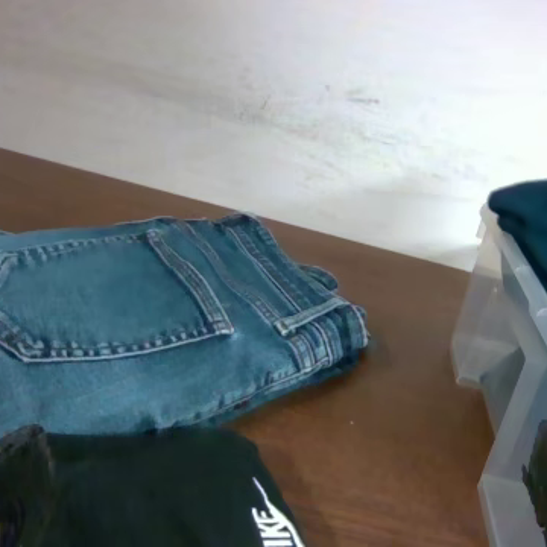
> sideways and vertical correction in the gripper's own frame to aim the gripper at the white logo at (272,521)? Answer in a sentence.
The gripper should go 0.4 in to the left and 5.2 in down.
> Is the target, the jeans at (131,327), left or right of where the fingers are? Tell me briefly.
From what I can see, left.
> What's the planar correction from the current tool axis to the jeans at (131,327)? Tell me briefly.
Move 4.1 in to the left and 3.7 in down.
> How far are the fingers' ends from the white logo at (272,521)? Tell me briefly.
About 6.2 in from the white logo at (272,521).
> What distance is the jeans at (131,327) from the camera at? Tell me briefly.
Somewhere near 12.2 in.
